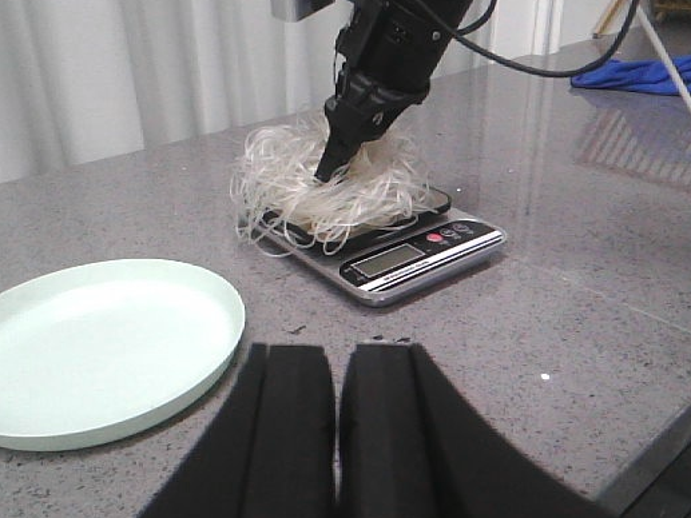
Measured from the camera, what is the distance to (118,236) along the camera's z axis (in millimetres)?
586

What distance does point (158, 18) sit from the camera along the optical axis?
800 mm

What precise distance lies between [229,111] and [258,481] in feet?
2.783

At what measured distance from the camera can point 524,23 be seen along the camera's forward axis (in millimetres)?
1166

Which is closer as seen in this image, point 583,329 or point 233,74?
point 583,329

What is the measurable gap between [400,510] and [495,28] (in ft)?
3.954

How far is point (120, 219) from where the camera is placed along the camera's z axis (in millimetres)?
618

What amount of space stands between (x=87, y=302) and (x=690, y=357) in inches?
15.95

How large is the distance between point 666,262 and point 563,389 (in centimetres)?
19.1

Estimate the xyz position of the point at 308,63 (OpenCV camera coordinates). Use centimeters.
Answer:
(-5.2, -27.4, 91.1)

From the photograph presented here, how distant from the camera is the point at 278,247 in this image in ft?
1.814

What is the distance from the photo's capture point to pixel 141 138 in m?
0.809

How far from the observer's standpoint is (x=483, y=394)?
0.383 meters

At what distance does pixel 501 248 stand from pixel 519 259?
0.069 ft

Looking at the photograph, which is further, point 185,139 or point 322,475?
point 185,139

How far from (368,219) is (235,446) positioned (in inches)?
15.97

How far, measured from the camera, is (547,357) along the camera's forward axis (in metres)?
0.412

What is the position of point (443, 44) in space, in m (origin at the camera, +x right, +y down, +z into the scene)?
(0.064, -0.141, 0.427)

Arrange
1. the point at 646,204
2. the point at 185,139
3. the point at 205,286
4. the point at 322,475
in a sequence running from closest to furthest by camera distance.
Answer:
the point at 322,475, the point at 205,286, the point at 646,204, the point at 185,139

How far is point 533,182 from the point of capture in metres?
0.664

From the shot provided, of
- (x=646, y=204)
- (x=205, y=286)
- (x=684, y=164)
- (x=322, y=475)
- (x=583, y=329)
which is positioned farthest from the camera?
(x=684, y=164)

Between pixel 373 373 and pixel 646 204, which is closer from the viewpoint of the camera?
pixel 373 373

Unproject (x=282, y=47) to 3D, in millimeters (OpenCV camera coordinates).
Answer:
(-87, -292, 896)
